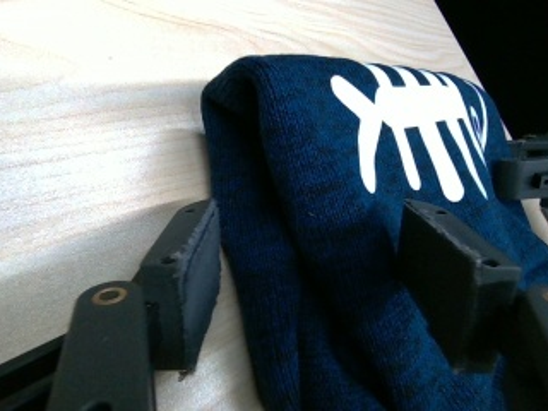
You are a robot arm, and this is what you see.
When pixel 7,89 and pixel 483,189 are compared by camera distance, the farther is pixel 483,189.
The vector from pixel 293,377 to pixel 238,218 has a length of 47 mm.
Relative to the camera, pixel 339,365 sits at a depth of 103 mm.
Relative to the camera, pixel 410,79 sits at a depth of 169 mm.
The Euclidean distance from pixel 410,79 to pixel 339,365 measures 130 mm.
